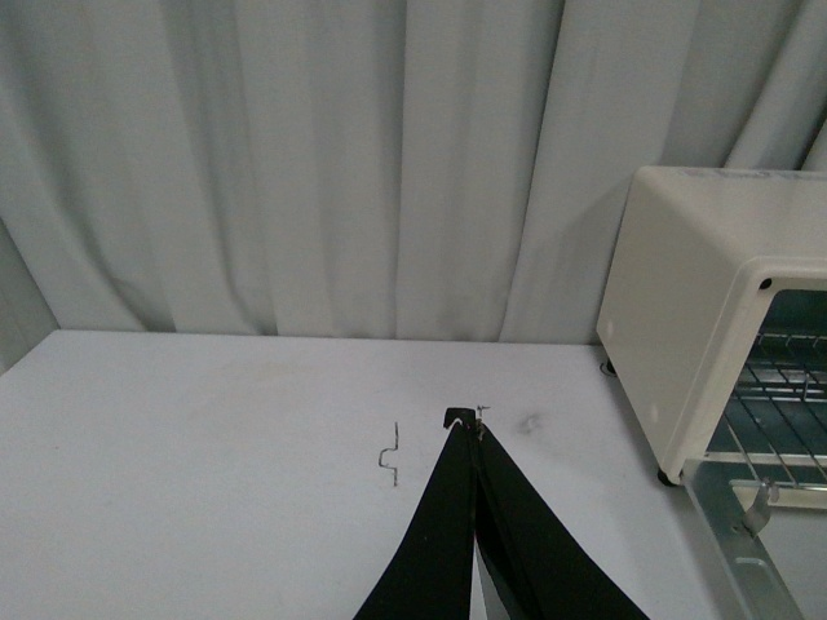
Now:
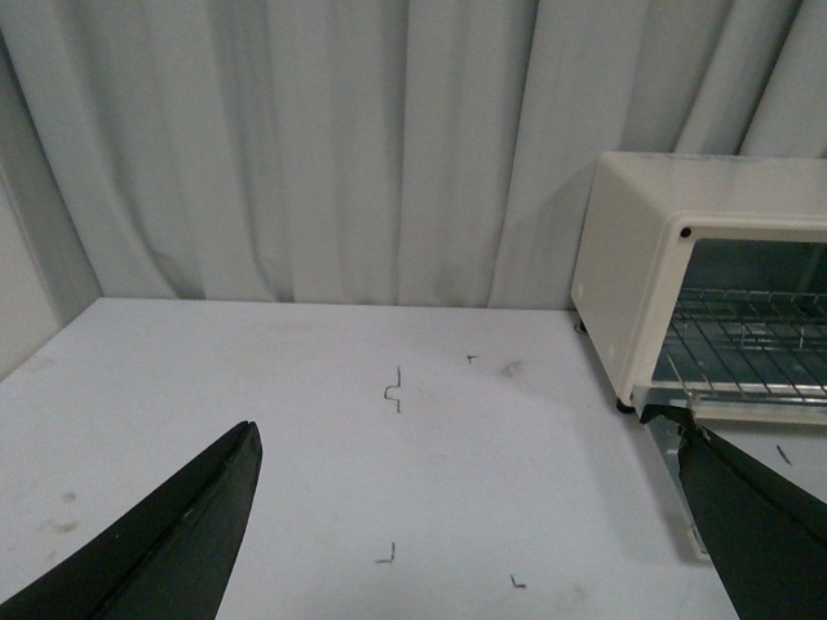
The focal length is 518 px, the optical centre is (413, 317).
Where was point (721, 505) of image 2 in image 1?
on the gripper
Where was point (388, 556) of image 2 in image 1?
out of view
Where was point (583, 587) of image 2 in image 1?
out of view
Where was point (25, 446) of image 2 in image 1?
out of view
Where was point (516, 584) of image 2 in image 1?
out of view
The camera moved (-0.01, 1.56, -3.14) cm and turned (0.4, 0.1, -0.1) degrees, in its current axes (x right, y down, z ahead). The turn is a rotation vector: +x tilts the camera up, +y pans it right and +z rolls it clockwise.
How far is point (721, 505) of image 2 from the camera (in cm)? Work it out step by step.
Match in image 1: it moves with the camera, so can't triangulate
Estimated depth ≈ 8.7 cm
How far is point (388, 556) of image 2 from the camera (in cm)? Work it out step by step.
Match in image 1: out of view, so can't triangulate
Estimated depth ≈ 36.1 cm
